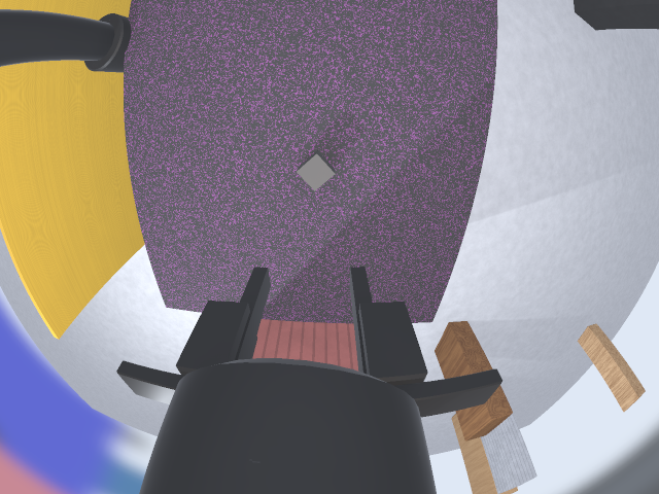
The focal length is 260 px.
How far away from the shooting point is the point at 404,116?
0.896 feet

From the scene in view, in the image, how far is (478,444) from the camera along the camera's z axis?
1.670 m

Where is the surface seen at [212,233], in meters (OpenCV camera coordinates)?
(-0.167, -0.020, 0.344)

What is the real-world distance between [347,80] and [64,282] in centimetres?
61.8

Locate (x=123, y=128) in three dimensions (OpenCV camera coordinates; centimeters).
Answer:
(-52.4, -30.2, 45.9)

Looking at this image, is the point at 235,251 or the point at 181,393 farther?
the point at 235,251

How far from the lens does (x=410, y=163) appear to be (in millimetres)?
301

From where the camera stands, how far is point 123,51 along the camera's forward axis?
19.8cm

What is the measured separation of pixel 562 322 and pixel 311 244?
8.331 feet

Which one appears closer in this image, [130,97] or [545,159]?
[130,97]

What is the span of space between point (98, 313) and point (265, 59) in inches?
88.15

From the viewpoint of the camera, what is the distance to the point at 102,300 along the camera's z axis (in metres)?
1.343

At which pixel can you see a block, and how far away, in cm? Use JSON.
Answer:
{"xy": [316, 170], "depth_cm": 27.6}

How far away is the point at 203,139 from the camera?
0.917 feet

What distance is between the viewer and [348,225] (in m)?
0.343

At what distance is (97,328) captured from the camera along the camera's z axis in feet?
4.970

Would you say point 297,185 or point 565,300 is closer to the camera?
point 297,185

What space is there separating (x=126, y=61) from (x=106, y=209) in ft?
1.275
